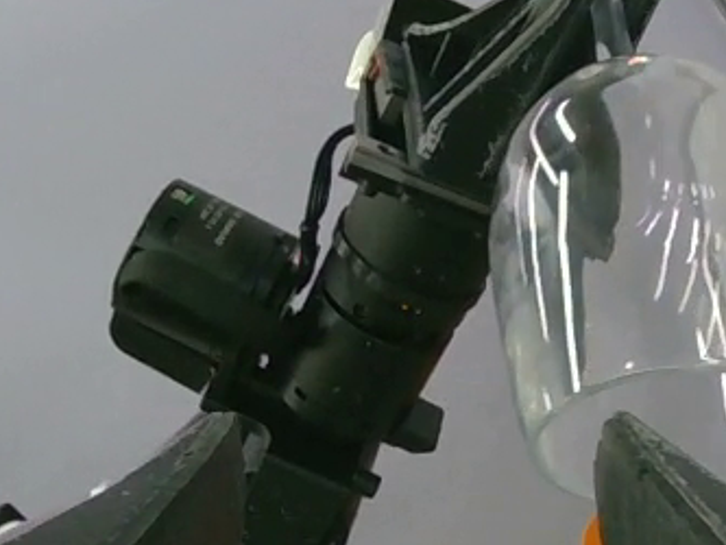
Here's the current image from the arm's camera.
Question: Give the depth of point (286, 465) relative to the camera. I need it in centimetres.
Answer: ~36.4 cm.

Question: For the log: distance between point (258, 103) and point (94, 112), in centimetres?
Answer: ~13.5 cm.

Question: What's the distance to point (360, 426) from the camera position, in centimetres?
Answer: ~35.7 cm.

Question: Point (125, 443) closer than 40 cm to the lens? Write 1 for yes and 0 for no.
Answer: 0

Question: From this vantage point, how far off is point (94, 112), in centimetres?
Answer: ~80.3 cm.

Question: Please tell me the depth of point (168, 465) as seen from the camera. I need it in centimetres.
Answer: ~11.8 cm.

